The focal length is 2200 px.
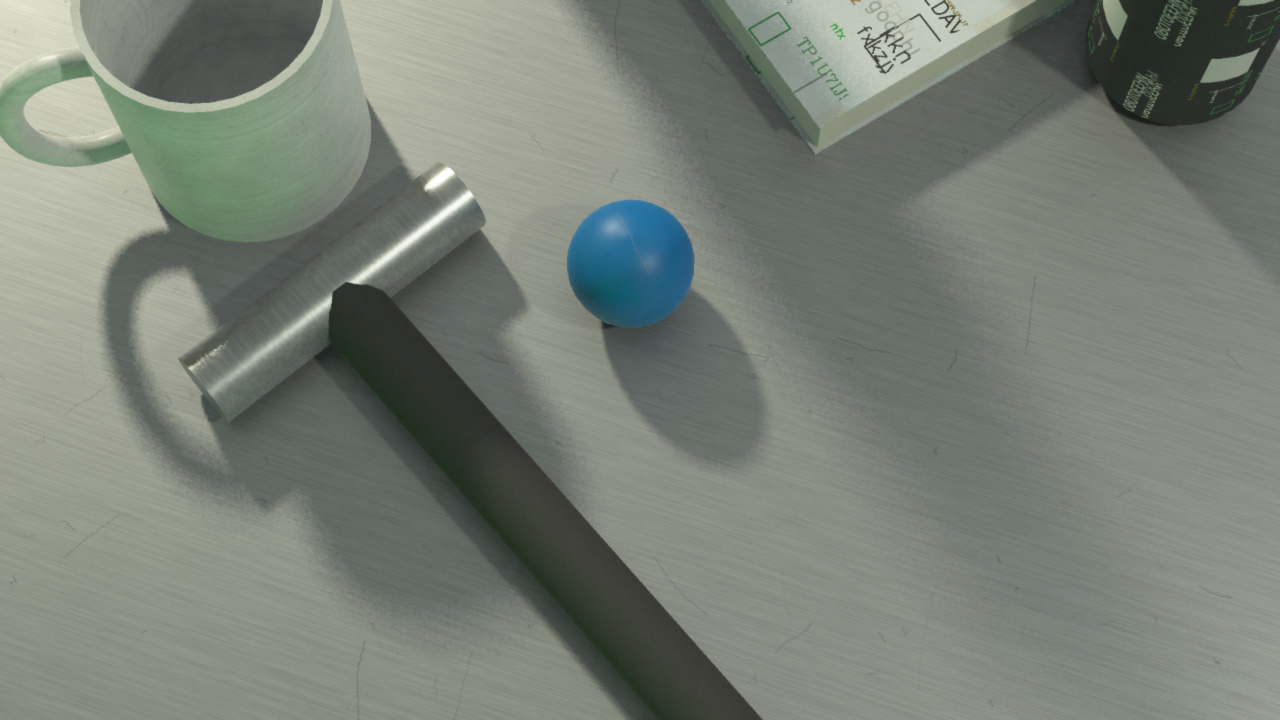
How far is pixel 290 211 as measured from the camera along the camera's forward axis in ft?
2.456

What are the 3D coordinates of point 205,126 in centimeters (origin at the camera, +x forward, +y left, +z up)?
(68.1, 13.4, 7.2)

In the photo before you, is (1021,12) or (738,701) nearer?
(738,701)

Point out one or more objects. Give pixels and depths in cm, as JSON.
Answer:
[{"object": "ball", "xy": [630, 263], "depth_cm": 71.5}, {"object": "hammer", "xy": [457, 430], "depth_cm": 71.2}]

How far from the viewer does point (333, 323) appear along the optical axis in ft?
2.392

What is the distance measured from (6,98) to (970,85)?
330 millimetres

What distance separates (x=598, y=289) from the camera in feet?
2.362

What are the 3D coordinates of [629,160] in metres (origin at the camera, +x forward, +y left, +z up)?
(0.774, 0.004, 0.070)

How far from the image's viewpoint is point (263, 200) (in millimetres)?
735

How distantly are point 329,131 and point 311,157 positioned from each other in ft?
0.035

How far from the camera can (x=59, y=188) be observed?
30.36 inches

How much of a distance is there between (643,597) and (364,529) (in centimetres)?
9.9

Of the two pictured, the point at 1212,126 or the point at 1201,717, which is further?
the point at 1212,126

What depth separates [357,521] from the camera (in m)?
0.728

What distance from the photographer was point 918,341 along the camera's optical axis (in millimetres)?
749

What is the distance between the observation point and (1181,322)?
0.751 metres

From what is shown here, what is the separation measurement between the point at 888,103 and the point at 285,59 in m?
0.215
